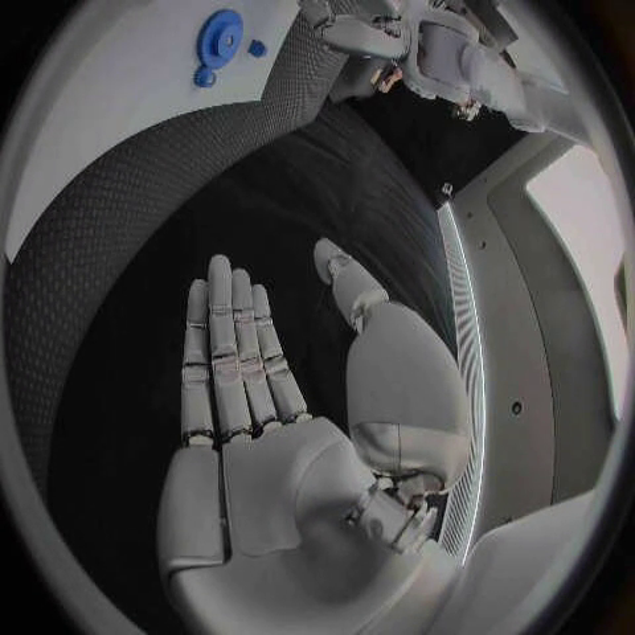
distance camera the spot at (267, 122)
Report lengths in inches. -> approx. 12.0 in
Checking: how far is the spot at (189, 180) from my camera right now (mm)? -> approx. 214 mm
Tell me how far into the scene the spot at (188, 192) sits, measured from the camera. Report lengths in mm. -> approx. 228 mm
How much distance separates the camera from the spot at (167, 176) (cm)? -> approx. 16.5 cm
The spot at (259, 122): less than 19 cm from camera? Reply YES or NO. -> NO
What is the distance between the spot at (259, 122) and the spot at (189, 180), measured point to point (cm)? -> approx. 18.9 cm
